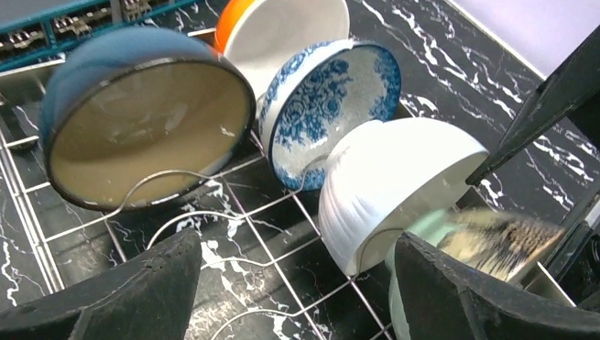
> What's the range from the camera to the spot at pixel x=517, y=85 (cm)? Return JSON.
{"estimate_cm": 54.1}
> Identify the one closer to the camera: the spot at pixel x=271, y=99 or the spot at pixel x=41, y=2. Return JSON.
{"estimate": "spot at pixel x=271, y=99"}
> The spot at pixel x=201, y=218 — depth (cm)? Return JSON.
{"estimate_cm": 31.6}
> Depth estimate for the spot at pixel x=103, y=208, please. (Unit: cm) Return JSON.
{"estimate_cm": 24.5}
